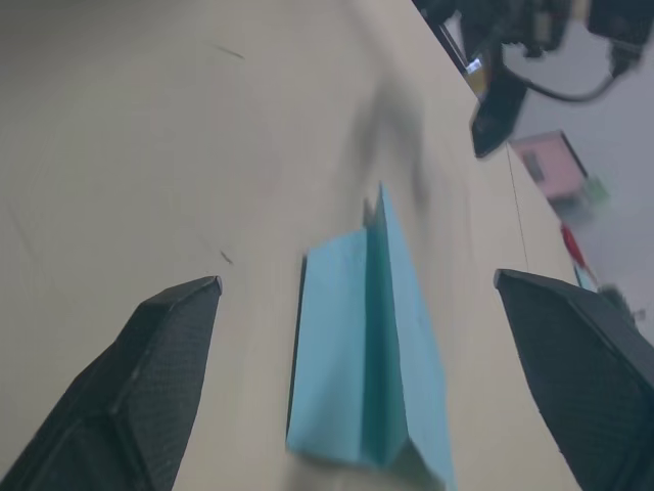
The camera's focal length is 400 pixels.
How far does point x=524, y=325 lie from the point of view of this shot? (in cm)
=> Point x=524, y=325 sits about 8.8 centimeters away.
Estimate depth: point x=569, y=444. (in cm)
=> I'd estimate 7.2 centimeters.
camera to point x=165, y=372 distance pls
(in cm)
=> 6.8 centimeters or so.
